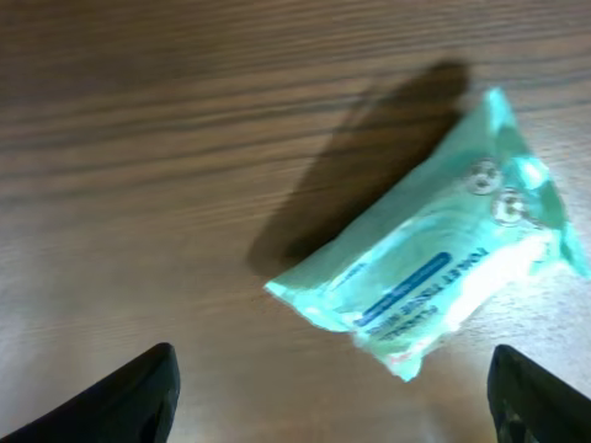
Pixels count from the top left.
<question>Looking at this frame, how far are the fingertips from the mint-green plastic pouch at (464,229) in meters? Round it. Answer in a sentence.</question>
<answer>The mint-green plastic pouch at (464,229) sits 0.08 meters from the gripper's fingertips.</answer>
